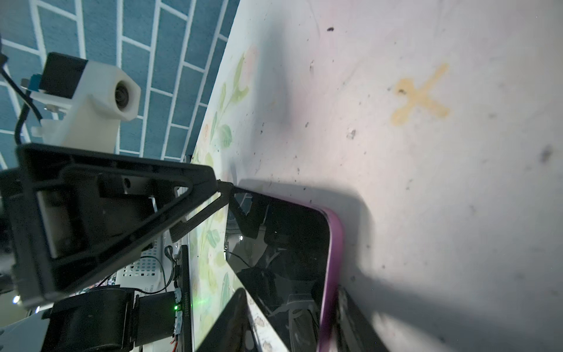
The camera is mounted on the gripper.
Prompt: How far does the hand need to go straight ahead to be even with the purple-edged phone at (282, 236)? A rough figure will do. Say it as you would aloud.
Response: thirty-two millimetres

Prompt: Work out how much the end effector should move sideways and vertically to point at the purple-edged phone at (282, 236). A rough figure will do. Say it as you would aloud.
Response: one millimetre to the left and eight millimetres up

